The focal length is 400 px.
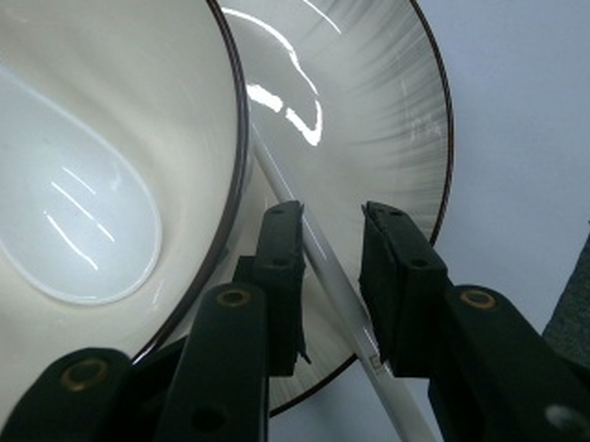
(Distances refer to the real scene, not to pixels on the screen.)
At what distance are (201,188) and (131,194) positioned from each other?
20mm

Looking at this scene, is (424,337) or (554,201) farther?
(554,201)

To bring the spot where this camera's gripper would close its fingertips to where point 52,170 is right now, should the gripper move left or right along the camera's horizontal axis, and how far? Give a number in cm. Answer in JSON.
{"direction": "left", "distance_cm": 7.7}

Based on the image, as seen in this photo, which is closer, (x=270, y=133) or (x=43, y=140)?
(x=43, y=140)

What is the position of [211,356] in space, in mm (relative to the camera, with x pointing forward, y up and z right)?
(56, -19, -12)

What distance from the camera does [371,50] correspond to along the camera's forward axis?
0.137 meters

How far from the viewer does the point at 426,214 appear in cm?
12.4

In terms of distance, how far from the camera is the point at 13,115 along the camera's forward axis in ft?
0.335

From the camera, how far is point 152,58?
0.115m

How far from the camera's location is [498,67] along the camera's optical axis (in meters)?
0.159

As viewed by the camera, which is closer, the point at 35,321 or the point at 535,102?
the point at 35,321

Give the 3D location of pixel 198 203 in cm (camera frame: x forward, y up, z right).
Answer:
(12.1, 0.5, -2.9)

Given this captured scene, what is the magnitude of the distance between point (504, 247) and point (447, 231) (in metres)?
0.023

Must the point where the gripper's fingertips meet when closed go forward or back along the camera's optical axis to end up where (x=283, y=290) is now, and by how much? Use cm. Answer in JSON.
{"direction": "back", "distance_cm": 4.1}

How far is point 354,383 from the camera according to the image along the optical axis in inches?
5.52

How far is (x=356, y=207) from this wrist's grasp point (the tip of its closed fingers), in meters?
0.031

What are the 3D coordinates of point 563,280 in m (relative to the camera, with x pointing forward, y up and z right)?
(0.148, -0.022, 0.100)

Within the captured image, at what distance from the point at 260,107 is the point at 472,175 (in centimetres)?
8.4

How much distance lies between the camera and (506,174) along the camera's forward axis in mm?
153

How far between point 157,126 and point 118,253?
0.041 metres

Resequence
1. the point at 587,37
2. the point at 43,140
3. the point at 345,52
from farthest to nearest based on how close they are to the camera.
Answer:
1. the point at 587,37
2. the point at 345,52
3. the point at 43,140

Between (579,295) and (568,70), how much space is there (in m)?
0.825

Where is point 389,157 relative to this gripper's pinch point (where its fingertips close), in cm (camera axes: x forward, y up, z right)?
(2.4, 2.8, 2.3)

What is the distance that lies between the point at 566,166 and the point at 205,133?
0.137m

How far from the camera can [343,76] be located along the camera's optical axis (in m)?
0.142

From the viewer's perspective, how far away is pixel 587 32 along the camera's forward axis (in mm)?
162

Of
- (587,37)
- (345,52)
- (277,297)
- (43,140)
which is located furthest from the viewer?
(587,37)
